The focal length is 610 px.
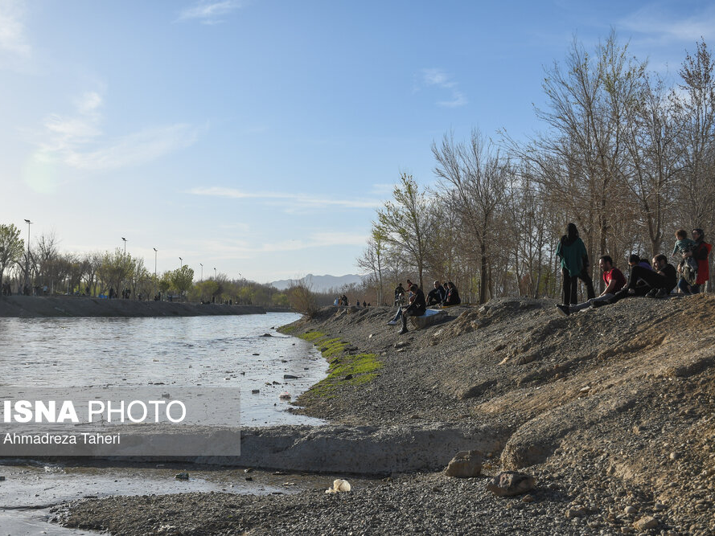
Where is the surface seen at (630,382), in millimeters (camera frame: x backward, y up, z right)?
(-8511, -1600, 3792)

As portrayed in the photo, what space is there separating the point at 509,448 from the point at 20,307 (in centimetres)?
6824

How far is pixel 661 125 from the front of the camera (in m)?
20.8

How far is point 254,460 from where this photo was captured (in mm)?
9269

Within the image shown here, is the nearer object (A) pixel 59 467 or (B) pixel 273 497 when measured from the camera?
(B) pixel 273 497

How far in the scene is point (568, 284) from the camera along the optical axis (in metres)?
15.3

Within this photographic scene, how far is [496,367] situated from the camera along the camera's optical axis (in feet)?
43.7

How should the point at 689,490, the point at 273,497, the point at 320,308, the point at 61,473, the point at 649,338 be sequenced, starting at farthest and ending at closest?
the point at 320,308
the point at 649,338
the point at 61,473
the point at 273,497
the point at 689,490

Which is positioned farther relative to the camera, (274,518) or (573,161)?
(573,161)

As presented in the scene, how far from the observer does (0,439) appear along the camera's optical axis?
9.93 meters

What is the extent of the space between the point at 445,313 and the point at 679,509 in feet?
58.8

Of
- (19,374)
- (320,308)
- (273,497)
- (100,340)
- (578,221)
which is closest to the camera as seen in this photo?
(273,497)

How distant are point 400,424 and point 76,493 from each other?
4.85 m

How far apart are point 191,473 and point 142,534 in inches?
101

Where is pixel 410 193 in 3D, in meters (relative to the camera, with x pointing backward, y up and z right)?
(-42.57, 5.19, 3.69)

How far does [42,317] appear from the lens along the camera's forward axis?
208 ft

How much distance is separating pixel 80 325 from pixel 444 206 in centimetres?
3400

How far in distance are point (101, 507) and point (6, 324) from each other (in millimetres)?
49680

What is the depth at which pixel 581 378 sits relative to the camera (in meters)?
10.6

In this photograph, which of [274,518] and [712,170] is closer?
[274,518]

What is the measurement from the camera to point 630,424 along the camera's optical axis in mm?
7293

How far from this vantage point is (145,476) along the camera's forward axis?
28.5 ft

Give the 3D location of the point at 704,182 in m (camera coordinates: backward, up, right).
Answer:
(-21.41, 2.98, 12.17)
